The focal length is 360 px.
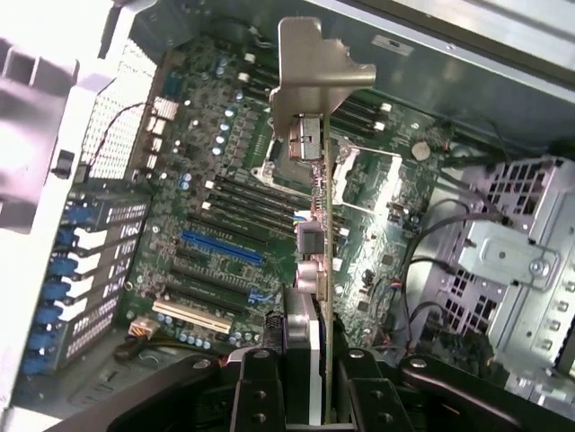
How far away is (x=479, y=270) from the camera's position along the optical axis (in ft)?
1.023

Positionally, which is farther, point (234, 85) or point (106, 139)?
point (234, 85)

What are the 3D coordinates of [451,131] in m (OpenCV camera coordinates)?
(0.178, -0.095, 0.380)

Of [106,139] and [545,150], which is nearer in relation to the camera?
[106,139]

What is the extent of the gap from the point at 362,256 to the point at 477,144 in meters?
0.181

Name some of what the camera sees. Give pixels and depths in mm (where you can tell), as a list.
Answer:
- motherboard (225,170): 377 mm
- gpu (321,226)

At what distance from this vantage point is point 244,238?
38.2 centimetres

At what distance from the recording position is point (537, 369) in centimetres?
30.8

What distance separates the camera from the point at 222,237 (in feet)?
1.255

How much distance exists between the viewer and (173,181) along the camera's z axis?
37.8 centimetres

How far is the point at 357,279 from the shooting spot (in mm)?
391

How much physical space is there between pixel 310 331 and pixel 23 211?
0.399 meters

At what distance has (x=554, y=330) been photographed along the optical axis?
1.041 ft

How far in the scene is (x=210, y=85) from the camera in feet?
1.212

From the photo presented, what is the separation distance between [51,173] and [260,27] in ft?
0.678

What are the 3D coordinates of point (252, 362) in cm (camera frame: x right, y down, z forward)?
(-1.0, 4.0, 10.0)

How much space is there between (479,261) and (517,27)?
26.5 centimetres

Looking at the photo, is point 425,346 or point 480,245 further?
point 425,346
